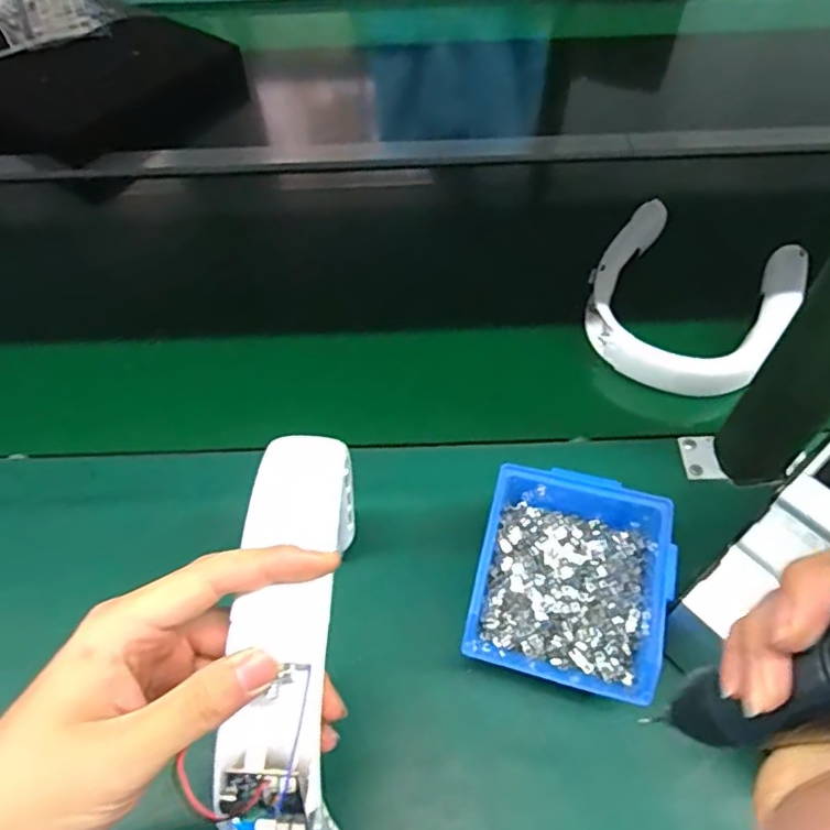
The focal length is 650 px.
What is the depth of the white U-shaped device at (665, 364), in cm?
61.7
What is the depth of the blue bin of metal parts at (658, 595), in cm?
45.0
